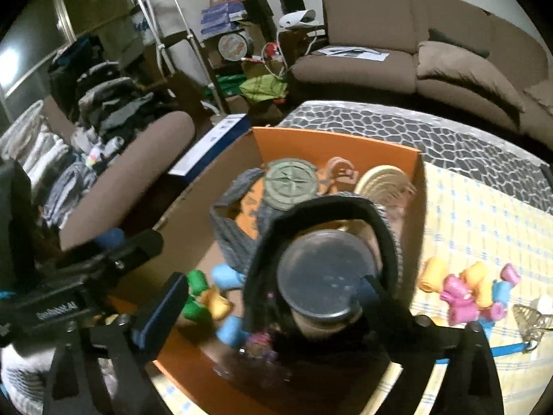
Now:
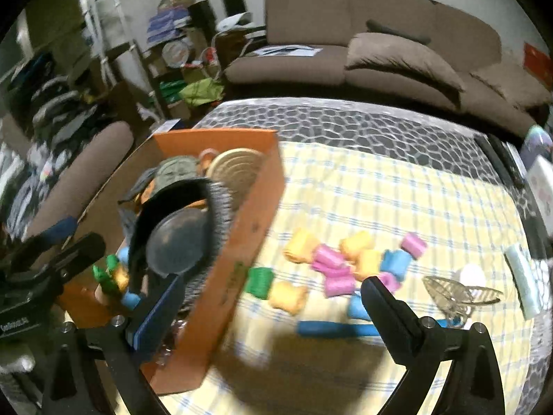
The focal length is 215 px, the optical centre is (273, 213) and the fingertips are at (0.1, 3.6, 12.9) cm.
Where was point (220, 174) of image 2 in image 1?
[367, 192]
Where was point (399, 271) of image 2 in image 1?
[504, 301]
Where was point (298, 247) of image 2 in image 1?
[436, 277]
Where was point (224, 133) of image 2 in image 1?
[357, 142]
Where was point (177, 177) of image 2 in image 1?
[294, 185]
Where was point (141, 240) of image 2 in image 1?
[264, 261]
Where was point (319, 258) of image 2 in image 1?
[448, 288]
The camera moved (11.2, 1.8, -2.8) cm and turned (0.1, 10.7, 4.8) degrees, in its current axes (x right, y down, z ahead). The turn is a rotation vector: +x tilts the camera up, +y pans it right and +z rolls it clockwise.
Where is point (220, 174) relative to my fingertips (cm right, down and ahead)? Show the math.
Same point in image 1: (367, 192)
Lens distortion: too large to triangulate
Depth by eye ≈ 23.4 cm
Right of the camera ≈ -5.9 cm
Down from the camera ≈ -4.4 cm
From the fingertips = (right, down, depth) - fingertips = (-5.9, -4.4, 23.4) - (0.1, 3.6, 12.9) = (-6.0, -8.0, 10.5) cm
Between the fingers? no
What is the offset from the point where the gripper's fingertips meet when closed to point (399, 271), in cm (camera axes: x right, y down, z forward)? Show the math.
Same point in image 1: (504, 301)
Lens distortion: too large to triangulate
Depth by eye ≈ 18.8 cm
Right of the camera ≈ 13.0 cm
Down from the camera ≈ 6.0 cm
From the fingertips = (right, down, depth) - fingertips = (13.0, 6.0, 18.8) - (0.1, 3.6, 12.9) = (12.9, 2.4, 5.9) cm
Between the fingers? no
